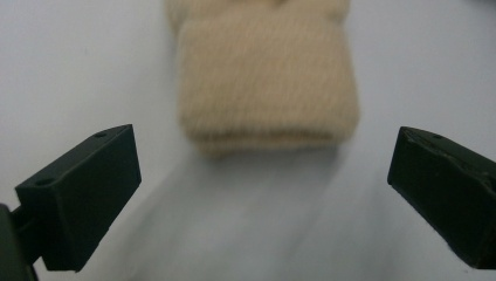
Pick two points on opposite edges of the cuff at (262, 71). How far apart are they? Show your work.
True size ≈ 7.2 cm
Endpoints: (178, 79), (351, 63)
Size in pixels = √((351 - 178)² + (79 - 63)²) = 174 px
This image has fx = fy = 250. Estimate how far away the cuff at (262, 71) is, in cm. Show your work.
Distance from the camera = focal length × true size / size in pixels = 250 × 7.2 / 174 = 10.3 cm
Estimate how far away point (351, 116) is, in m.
0.100
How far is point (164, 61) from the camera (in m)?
0.145
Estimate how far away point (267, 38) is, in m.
0.102
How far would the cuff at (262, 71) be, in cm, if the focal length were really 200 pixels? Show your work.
Distance from the camera = focal length × true size / size in pixels = 200 × 7.2 / 174 = 8.3 cm
